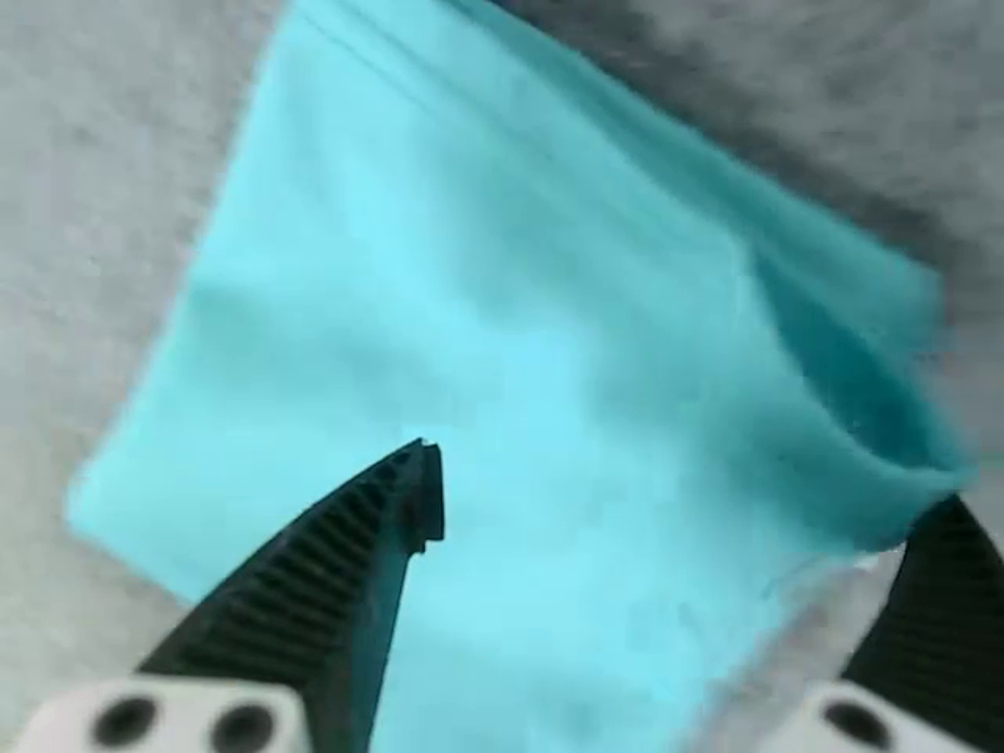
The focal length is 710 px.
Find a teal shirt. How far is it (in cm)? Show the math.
Pixel: (516, 361)
Endpoints: (203, 236), (802, 603)
Span in the image = sqrt((802 - 203)^2 + (603 - 236)^2) = 702 px
Real span: about 18.0 cm
Depth = focal length * real span / span in the image = 710 * 18.0 / 702 = 18.2 cm
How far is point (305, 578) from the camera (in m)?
0.10
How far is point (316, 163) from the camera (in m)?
0.18
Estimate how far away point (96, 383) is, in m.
0.26
